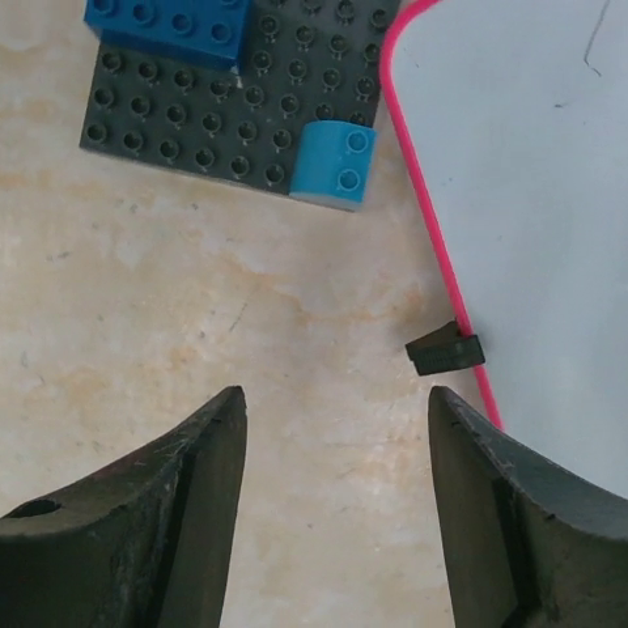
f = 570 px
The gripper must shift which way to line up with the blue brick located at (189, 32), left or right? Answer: For the blue brick located at (189, 32), it's left.
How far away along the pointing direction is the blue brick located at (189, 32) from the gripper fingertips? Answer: Approx. 0.162 meters.
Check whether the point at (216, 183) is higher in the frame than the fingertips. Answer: Yes.
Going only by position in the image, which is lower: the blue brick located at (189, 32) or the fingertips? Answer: The fingertips are lower in the image.
